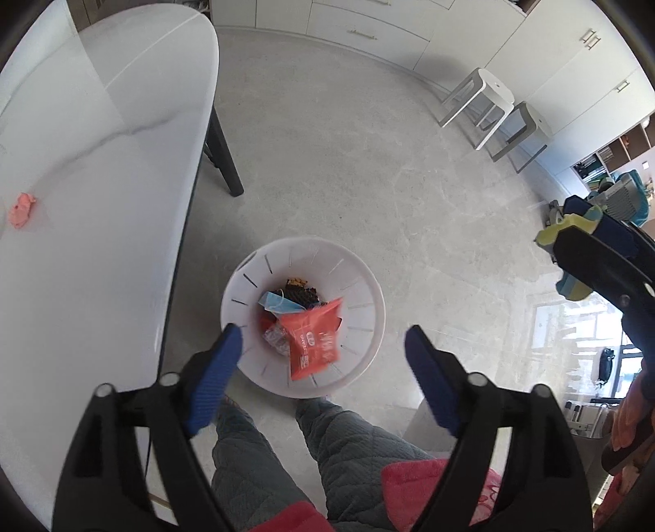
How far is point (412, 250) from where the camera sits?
103.8cm

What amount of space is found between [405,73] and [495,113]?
2.249 ft

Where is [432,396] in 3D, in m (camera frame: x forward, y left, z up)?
(0.083, -0.043, -0.051)

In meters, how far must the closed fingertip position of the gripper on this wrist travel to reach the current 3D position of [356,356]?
0.320

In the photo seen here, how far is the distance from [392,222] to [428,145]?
0.569m

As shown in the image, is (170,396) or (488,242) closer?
(170,396)

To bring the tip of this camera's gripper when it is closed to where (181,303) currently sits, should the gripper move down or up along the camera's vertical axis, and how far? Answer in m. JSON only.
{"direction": "down", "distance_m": 0.098}

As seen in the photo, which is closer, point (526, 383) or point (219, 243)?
point (219, 243)

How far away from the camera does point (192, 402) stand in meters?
0.064

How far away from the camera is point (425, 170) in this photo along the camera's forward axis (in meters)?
1.143

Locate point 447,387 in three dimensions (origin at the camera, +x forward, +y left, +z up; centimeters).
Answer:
(7.4, -4.4, -4.2)

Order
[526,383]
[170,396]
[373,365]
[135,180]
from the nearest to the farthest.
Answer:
[170,396]
[135,180]
[373,365]
[526,383]

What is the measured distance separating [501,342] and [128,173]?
1508mm

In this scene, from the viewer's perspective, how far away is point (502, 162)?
1324 mm

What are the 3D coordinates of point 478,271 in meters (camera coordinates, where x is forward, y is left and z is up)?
(1.094, -0.771, -0.022)

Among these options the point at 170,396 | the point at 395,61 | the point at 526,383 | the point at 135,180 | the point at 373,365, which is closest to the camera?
the point at 170,396

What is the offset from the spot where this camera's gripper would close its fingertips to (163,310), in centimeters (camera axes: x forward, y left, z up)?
(1.3, 10.7, 0.6)

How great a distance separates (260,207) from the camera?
94.7 cm

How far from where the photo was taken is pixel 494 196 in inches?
48.29

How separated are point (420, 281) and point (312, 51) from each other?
1576mm

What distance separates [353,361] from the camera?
0.410 metres

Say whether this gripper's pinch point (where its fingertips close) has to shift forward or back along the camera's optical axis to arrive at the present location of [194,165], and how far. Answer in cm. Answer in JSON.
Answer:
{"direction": "forward", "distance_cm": 3.7}

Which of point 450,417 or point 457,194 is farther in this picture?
point 457,194

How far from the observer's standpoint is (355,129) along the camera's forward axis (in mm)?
1115

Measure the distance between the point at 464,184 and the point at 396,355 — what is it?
971 mm

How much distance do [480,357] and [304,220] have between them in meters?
1.053

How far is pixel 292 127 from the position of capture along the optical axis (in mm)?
1053
